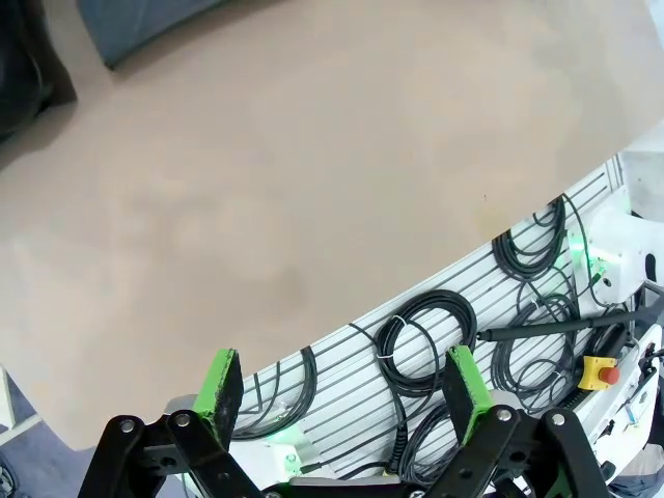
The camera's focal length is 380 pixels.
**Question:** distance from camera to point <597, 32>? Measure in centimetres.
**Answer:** 39.7 cm

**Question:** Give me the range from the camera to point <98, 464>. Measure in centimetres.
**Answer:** 7.1 cm

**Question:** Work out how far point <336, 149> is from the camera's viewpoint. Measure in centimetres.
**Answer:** 35.1 cm

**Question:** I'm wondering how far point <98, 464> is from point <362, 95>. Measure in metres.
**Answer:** 0.356 m

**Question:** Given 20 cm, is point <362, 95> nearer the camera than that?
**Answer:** No

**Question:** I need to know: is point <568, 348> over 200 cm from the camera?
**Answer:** No

